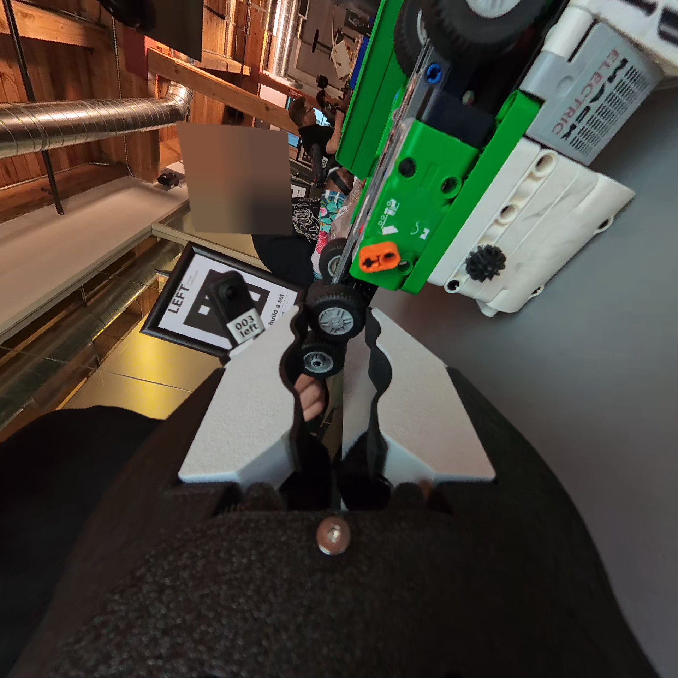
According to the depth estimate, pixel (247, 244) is 3.76 meters from the camera.
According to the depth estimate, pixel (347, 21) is 2.00 meters from the camera.
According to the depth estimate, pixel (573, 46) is 0.08 meters from the camera.
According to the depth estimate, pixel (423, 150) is 0.09 meters from the camera.
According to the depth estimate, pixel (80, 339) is 2.70 meters from the camera.
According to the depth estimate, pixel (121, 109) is 2.48 meters from the camera.
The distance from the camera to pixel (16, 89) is 2.39 meters.
